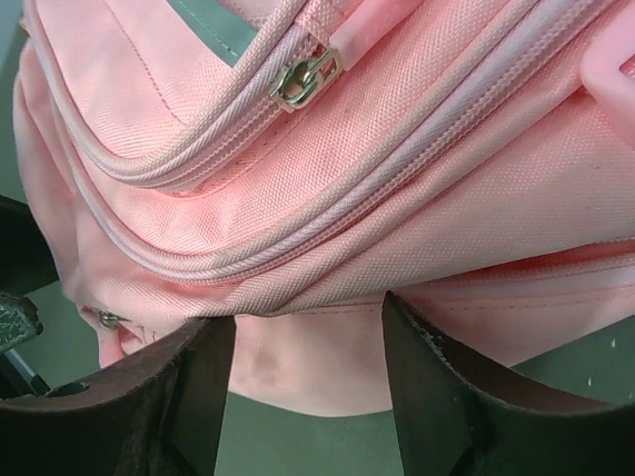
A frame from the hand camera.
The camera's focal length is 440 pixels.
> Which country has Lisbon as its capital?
Portugal
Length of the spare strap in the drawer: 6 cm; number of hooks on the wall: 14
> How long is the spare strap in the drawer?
The spare strap in the drawer is 6 cm long.
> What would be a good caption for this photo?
A black gripper closes in on a pink zippered bag.
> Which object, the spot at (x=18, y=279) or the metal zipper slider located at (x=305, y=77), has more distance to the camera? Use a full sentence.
Between the spot at (x=18, y=279) and the metal zipper slider located at (x=305, y=77), the object deeper in the scene is the spot at (x=18, y=279).
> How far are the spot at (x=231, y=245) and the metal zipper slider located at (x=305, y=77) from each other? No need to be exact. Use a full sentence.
The segment joining the spot at (x=231, y=245) and the metal zipper slider located at (x=305, y=77) has a length of 45 millimetres.
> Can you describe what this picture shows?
A close-up of a pink fabric bag with zippers lying on a green surface, with two black gripper fingers reaching toward it.
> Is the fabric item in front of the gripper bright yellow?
No, the fabric item is pink.
